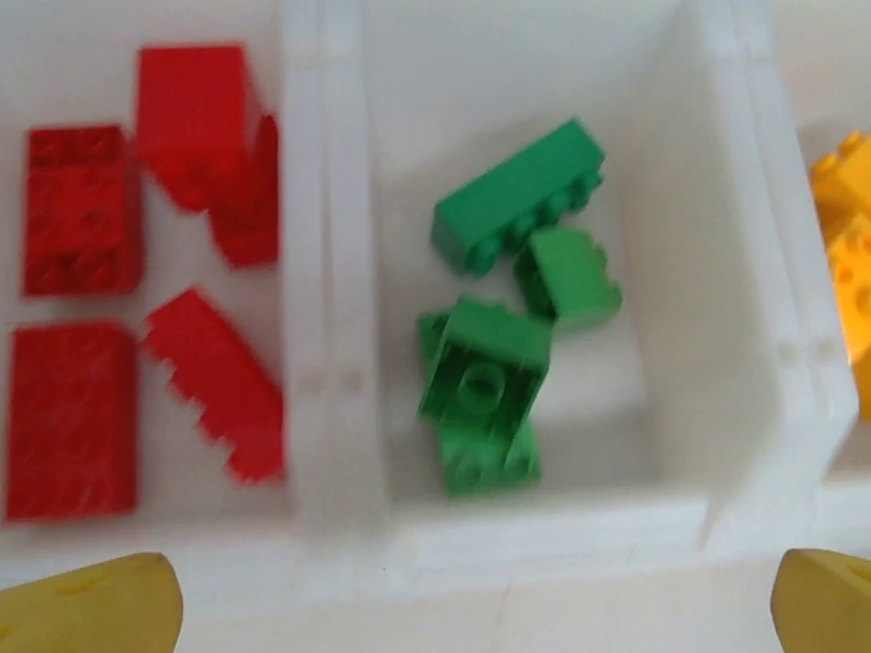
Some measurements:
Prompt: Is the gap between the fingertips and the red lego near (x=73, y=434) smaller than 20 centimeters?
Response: yes

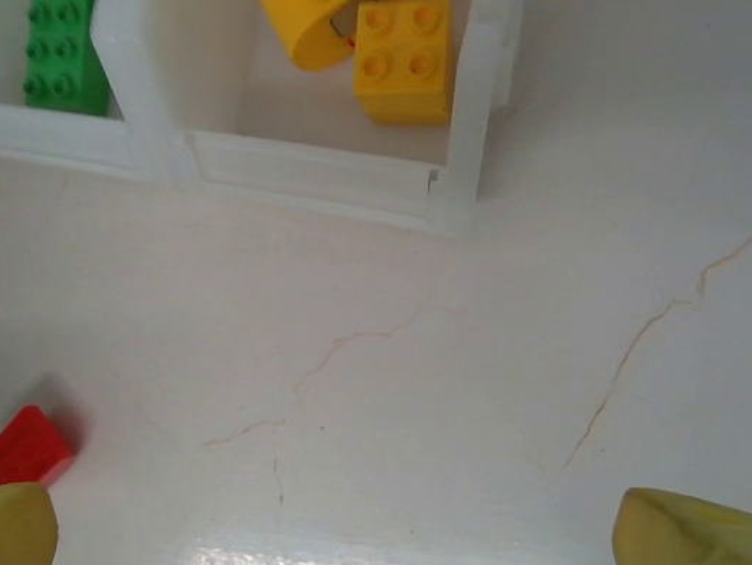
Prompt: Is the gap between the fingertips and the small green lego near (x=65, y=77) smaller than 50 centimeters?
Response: yes

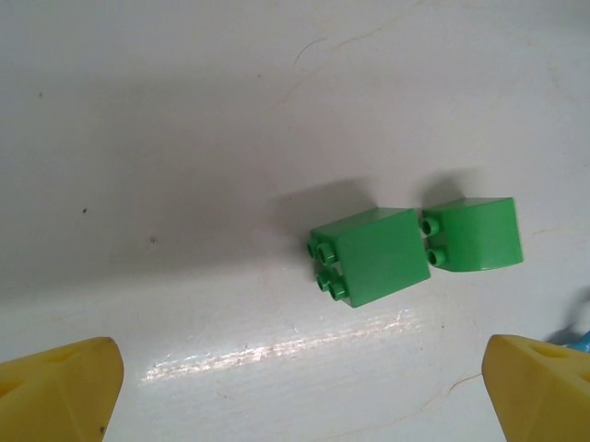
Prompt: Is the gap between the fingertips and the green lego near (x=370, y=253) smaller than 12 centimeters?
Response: yes

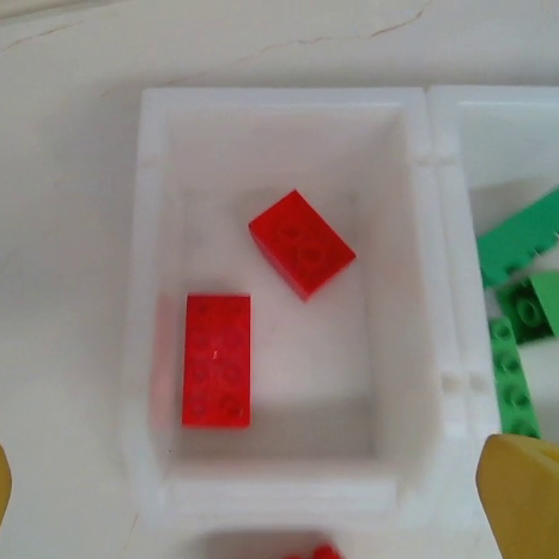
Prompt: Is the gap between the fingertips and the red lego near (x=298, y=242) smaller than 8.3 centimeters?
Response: no

